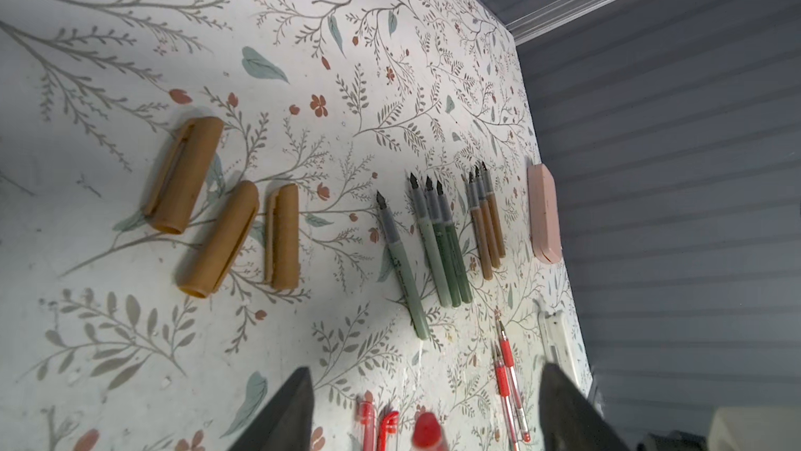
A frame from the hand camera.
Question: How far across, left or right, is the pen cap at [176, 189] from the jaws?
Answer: Left by 0.112 meters.

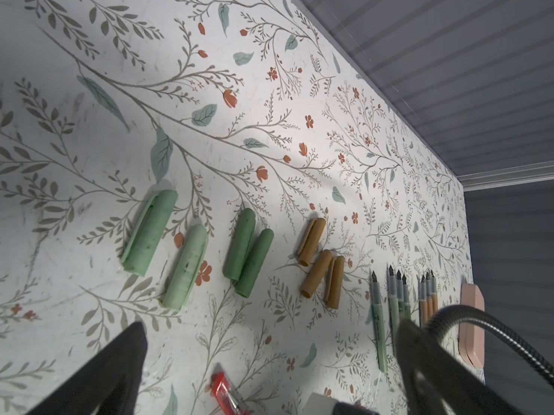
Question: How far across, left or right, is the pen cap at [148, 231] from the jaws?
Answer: Left by 0.080 meters.

